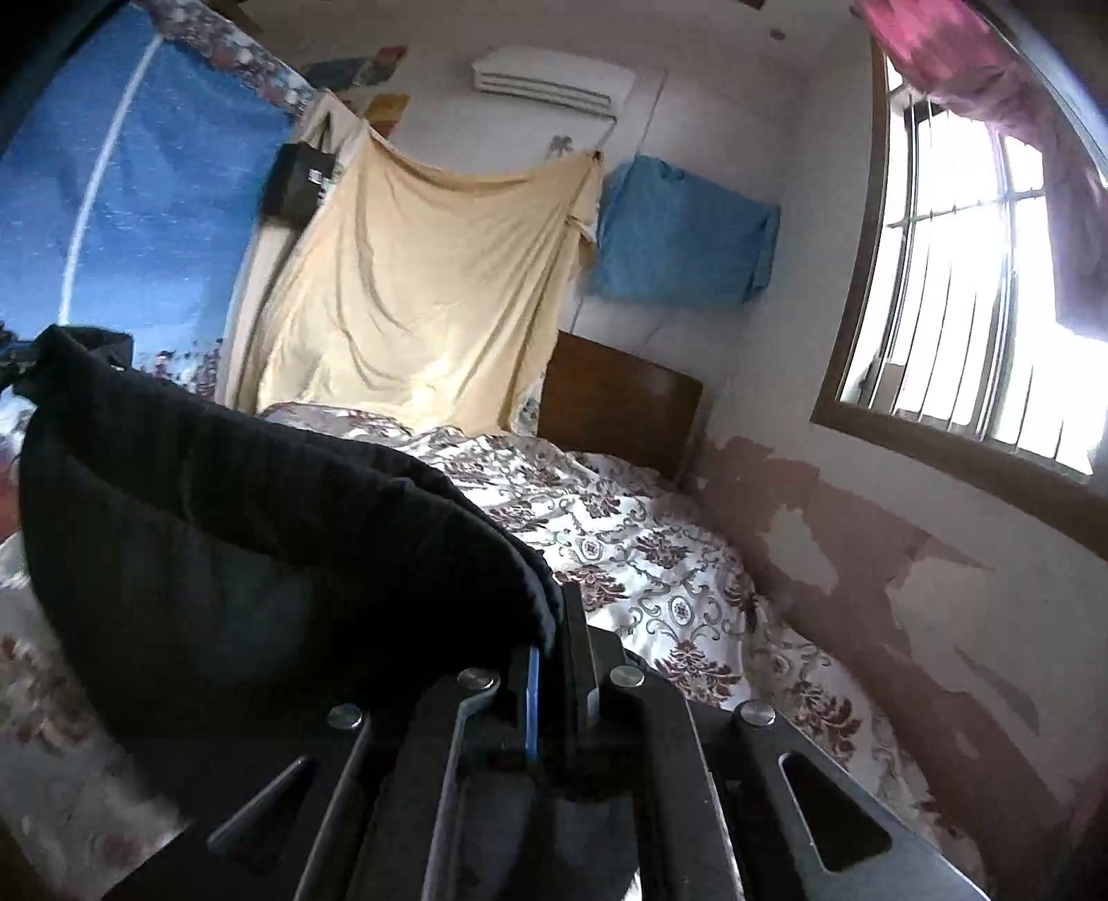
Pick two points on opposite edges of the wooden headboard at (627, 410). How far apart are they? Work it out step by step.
True size ≈ 69.4 cm
Opposite edges: (544, 384), (689, 429)
Apparent size = √((689 − 544)² + (429 − 384)²) = 152 px
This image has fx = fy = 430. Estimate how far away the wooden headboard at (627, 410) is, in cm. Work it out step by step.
Distance from the camera = focal length × true size ÷ apparent size = 430 × 69.4 ÷ 152 = 196.3 cm
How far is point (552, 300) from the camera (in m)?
1.718
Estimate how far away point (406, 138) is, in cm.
157.5
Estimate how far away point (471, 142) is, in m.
1.588
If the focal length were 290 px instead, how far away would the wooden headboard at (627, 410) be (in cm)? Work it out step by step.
Distance from the camera = focal length × true size ÷ apparent size = 290 × 69.4 ÷ 152 = 132.4 cm
